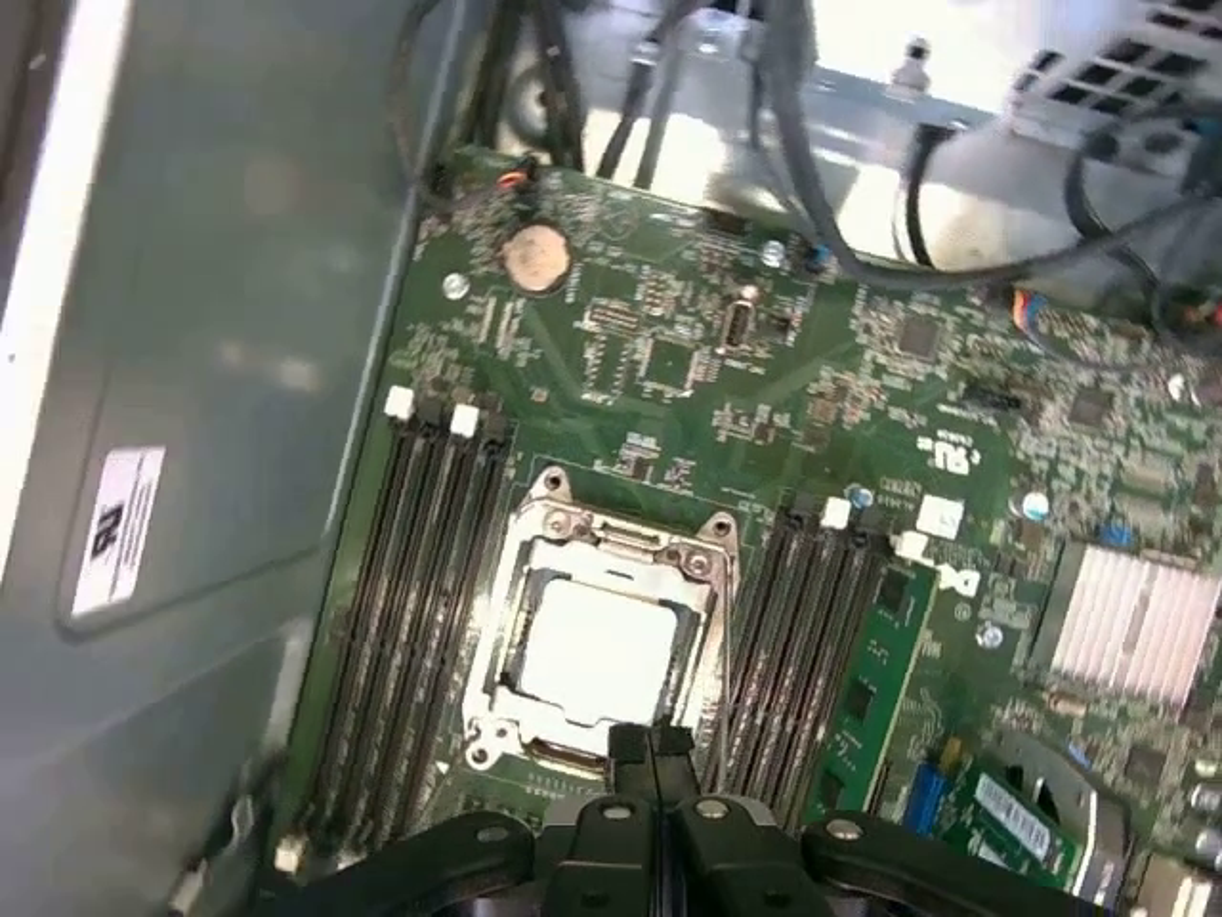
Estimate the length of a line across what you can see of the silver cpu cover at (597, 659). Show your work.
Physical size: about 8.2 cm
Edge pixels: (580, 768), (620, 519)
Size in the image = sqrt((620 - 580)^2 + (768 - 519)^2) = 252 px
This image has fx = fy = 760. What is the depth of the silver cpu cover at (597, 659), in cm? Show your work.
Depth = focal length * physical size / size in the image = 760 * 8.2 / 252 = 24.7 cm
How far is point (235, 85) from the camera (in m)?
0.135
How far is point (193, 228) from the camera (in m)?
0.135
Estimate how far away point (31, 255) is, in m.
0.095
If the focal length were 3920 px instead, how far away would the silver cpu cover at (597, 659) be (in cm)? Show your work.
Depth = focal length * physical size / size in the image = 3920 * 8.2 / 252 = 127.6 cm
